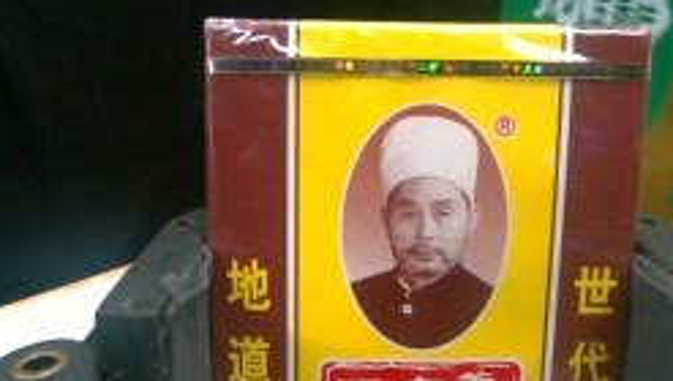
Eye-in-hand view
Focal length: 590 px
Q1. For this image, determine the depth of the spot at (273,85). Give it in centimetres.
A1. That's 7.9 centimetres.

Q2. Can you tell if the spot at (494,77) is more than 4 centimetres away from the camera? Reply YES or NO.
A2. YES.

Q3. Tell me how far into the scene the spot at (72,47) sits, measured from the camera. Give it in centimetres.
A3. 105.5 centimetres, roughly.

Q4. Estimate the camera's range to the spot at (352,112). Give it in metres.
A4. Its depth is about 0.079 metres.

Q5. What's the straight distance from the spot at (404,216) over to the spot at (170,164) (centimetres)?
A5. 120.8 centimetres

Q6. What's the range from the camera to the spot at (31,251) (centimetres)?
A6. I'd estimate 115.8 centimetres.

